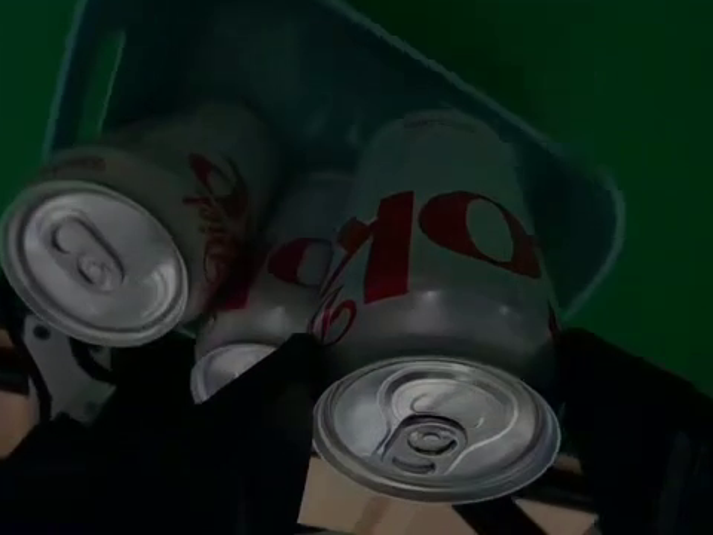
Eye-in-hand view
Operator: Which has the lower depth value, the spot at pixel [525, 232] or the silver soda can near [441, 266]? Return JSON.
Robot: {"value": "silver soda can near [441, 266]"}
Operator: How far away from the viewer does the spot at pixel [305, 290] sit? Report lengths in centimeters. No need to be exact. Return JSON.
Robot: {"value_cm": 16}
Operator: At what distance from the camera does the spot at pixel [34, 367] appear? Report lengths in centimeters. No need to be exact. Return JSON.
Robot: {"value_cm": 31}
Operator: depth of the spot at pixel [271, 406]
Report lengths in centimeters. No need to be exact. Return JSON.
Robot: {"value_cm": 7}
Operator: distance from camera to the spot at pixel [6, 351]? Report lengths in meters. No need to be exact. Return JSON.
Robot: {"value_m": 0.32}
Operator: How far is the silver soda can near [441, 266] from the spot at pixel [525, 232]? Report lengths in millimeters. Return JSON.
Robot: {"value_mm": 34}
